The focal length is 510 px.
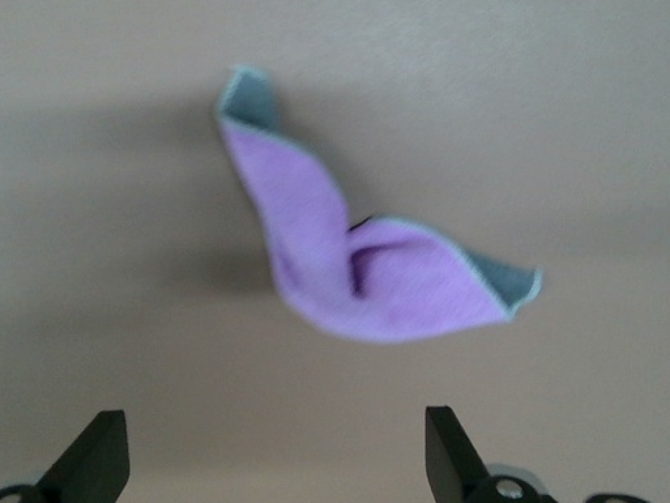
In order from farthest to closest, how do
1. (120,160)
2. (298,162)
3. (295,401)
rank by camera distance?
(295,401), (120,160), (298,162)

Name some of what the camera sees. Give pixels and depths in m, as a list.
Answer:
- towel [349,269]: 0.329 m

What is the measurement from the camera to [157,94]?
1.000ft

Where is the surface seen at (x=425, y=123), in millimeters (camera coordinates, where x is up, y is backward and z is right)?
(81, -318, 56)

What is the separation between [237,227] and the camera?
0.335 meters

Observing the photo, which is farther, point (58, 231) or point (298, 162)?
point (58, 231)

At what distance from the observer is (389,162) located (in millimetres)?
325

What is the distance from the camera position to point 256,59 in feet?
0.987

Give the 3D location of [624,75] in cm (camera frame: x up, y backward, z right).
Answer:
(10.9, -31.2, 17.8)

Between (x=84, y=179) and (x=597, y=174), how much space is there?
334 mm

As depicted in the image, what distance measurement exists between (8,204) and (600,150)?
38.7 centimetres

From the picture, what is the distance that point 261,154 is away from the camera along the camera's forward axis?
293 millimetres

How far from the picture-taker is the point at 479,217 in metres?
0.339

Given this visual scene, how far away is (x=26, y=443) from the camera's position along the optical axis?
0.381m

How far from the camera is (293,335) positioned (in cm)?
36.1

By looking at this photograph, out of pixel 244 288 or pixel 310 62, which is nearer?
pixel 310 62

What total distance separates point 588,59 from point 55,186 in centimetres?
34.6
